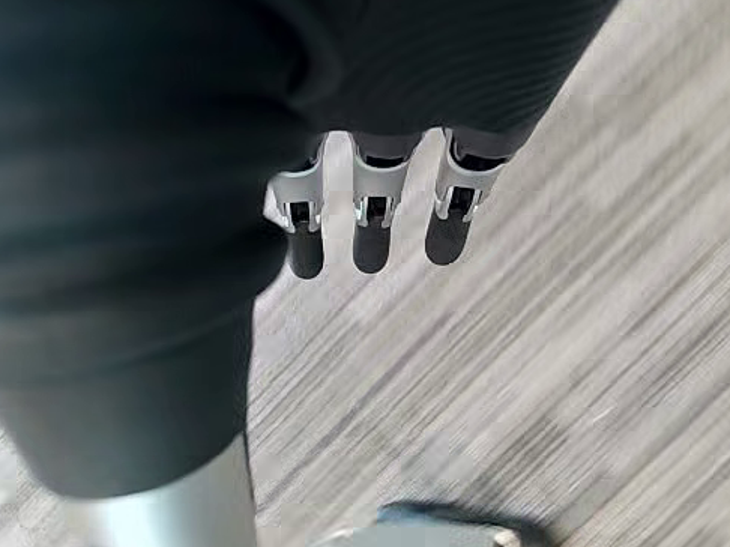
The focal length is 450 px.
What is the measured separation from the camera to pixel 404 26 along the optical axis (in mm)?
63

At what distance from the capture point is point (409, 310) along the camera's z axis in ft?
1.899

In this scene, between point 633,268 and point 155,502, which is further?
point 633,268

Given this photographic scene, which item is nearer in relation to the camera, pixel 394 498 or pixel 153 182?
pixel 153 182

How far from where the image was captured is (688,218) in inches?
20.96

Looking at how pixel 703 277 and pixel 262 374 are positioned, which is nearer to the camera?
pixel 703 277

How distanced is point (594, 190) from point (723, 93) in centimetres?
17.8

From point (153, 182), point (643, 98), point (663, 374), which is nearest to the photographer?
point (153, 182)

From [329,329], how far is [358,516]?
0.759 feet

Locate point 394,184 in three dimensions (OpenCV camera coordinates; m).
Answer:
(0.009, -0.029, 0.151)

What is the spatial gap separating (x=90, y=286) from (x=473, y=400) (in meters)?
0.534

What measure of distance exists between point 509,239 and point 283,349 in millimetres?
324

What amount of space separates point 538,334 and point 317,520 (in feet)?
1.146

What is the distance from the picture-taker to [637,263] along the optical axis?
0.533m

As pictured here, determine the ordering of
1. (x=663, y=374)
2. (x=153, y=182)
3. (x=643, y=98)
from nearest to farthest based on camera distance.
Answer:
(x=153, y=182)
(x=663, y=374)
(x=643, y=98)

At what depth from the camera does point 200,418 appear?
58 millimetres

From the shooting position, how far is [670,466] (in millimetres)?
480

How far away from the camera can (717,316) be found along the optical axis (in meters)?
0.504

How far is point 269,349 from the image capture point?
24.13 inches

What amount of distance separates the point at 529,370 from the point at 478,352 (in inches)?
2.34

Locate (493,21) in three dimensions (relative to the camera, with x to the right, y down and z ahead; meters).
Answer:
(0.017, -0.034, 0.066)

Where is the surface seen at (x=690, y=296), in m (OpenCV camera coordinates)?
(0.354, 0.027, 0.514)

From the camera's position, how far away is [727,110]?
1.812 feet
